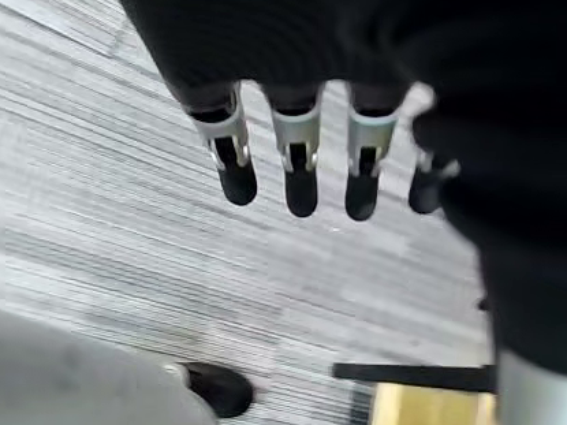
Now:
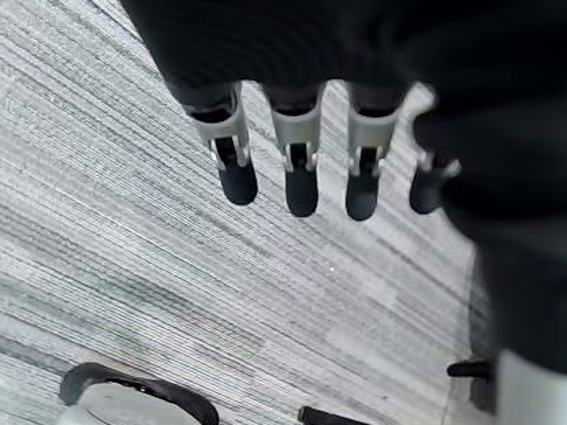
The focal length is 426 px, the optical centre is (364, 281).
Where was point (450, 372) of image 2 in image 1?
[480, 306]
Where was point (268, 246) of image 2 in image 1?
[268, 221]
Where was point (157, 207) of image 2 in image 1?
[156, 206]
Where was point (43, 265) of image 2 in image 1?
[66, 278]
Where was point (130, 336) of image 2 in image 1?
[156, 326]
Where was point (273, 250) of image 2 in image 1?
[274, 223]
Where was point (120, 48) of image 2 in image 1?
[93, 68]
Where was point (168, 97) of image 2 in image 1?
[142, 102]
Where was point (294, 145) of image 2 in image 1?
on the gripper
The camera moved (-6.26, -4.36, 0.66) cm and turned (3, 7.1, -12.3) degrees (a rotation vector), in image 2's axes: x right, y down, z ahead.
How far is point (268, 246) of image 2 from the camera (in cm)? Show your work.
In image 1: (268, 221)
Lens distortion: small
With the camera's turn undone = (268, 221) rotated by (-3, -7.1, 12.3) degrees = (225, 216)
Shift in x = 225 - 268 = -43 px
Pixels from centre = 225 - 364 = -139 px
Depth = (focal length * move right - pixels from centre * move ahead) / shift = (426 * (-6.26) - (-139) * 0.66) / (-43) = (-2666.76 - (-91.74)) / (-43) = -2575.02 / (-43) = 59.9 cm
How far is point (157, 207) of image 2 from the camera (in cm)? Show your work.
In image 1: (156, 206)
Lens distortion: small
With the camera's turn undone = (156, 206) rotated by (-3, -7.1, 12.3) degrees = (110, 174)
Shift in x = 110 - 157 = -47 px
Pixels from centre = 110 - 364 = -254 px
Depth = (focal length * move right - pixels from centre * move ahead) / shift = (426 * (-6.26) - (-254) * 0.66) / (-47) = (-2666.76 - (-167.64)) / (-47) = -2499.12 / (-47) = 53.2 cm
